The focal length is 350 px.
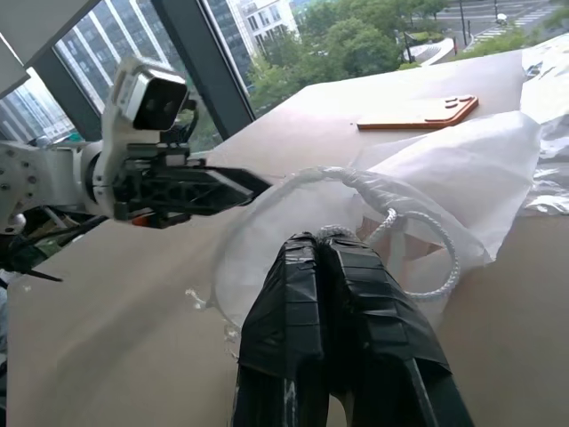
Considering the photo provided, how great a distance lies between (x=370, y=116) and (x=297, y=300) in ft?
1.625

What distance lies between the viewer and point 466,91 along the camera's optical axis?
0.460 metres

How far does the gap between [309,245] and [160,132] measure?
0.211 meters

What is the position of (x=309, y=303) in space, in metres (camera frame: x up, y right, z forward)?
(-0.016, 0.005, 0.063)

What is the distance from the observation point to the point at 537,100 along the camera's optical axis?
0.337 meters

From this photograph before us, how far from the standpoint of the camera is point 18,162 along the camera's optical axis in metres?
0.262

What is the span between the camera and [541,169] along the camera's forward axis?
10.79 inches

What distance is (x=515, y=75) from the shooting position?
43.9cm

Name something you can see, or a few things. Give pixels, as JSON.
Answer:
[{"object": "thin white cord", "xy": [454, 267]}]

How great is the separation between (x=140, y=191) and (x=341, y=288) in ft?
0.703

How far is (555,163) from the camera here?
0.892 feet

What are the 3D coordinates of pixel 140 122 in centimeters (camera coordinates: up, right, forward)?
(6.2, -9.5, 24.0)

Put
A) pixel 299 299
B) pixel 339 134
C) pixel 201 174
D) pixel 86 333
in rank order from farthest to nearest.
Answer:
pixel 339 134
pixel 86 333
pixel 201 174
pixel 299 299

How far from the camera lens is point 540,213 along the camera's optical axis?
0.790ft

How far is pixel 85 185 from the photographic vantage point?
0.900ft

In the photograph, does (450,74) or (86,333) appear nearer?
(86,333)

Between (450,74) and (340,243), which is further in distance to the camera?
(450,74)

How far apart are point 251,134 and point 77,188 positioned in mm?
489
